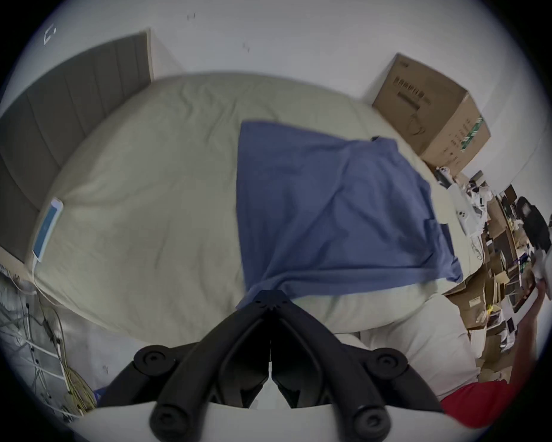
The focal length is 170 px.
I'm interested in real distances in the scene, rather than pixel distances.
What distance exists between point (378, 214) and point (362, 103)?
3.137 feet

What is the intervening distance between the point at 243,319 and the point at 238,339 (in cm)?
1.4

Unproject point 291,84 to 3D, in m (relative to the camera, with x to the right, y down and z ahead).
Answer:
(0.083, -0.684, 0.669)

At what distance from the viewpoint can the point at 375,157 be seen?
0.44 m

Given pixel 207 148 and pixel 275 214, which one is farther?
pixel 207 148

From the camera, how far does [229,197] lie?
0.880 feet

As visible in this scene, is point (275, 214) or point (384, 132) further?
point (384, 132)

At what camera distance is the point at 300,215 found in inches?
10.74

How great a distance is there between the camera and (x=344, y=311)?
0.22 meters

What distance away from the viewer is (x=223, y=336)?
59 mm

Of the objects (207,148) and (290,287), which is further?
(207,148)

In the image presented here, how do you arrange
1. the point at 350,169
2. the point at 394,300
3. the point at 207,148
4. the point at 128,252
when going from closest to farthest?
the point at 128,252 → the point at 394,300 → the point at 207,148 → the point at 350,169

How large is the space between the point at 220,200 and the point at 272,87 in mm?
646

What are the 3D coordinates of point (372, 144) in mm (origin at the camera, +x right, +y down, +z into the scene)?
(329, -259, 477)

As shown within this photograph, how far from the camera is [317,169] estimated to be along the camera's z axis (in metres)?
0.34

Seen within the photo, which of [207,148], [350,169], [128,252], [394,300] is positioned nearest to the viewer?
[128,252]

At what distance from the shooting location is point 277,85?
24.37 inches

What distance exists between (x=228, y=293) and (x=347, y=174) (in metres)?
0.34

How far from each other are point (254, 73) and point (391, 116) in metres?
0.88

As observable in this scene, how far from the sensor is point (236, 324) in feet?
0.23

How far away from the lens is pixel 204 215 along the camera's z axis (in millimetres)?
243

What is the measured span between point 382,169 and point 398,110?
75.4 centimetres

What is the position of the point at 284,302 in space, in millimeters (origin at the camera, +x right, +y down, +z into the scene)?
(5, 47, 91)
